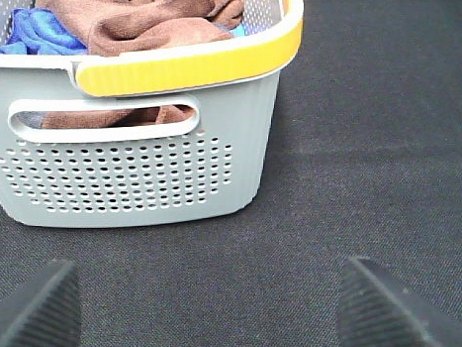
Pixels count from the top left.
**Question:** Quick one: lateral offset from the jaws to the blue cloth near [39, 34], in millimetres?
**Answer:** left 161 millimetres

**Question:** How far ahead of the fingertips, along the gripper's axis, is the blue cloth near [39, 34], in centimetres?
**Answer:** 40.0 centimetres

